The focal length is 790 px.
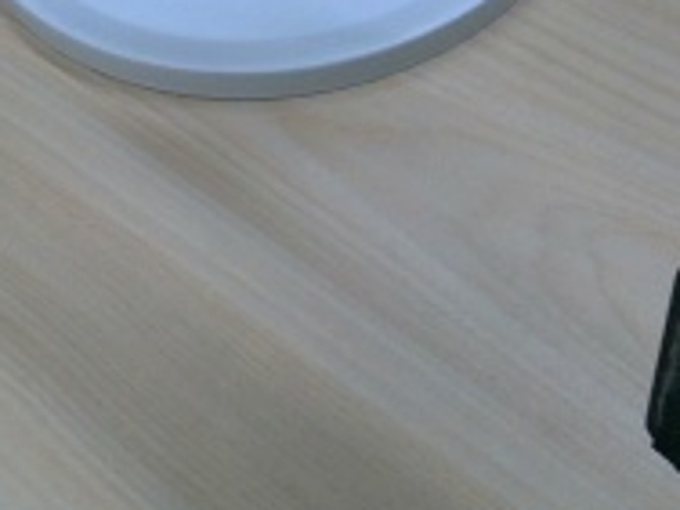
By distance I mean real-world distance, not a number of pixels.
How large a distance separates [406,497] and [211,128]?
11.1 cm

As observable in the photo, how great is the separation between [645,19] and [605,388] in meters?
0.110

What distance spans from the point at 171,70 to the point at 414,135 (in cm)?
7.0

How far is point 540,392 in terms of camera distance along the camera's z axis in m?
0.197

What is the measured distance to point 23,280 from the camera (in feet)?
0.663

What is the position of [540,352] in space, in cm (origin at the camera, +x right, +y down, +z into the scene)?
(4.7, 2.3, 20.1)

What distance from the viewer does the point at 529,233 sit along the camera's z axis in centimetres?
21.3

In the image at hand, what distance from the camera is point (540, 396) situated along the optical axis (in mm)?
197

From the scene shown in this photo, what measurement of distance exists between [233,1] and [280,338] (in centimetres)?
10.1

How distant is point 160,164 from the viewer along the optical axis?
8.55 inches

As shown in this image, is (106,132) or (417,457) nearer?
(417,457)

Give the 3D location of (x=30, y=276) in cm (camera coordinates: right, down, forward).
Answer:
(-8.4, 0.6, 20.3)

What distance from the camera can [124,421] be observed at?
7.44 inches

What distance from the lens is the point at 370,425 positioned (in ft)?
0.630

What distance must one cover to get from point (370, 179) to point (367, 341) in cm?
4.6

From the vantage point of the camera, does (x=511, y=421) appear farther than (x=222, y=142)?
No

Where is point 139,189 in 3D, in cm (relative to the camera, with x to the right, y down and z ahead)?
(-5.6, -1.8, 21.4)

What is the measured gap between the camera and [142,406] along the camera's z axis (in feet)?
0.626

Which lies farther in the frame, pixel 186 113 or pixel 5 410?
pixel 186 113

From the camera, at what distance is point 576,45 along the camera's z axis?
0.774 feet
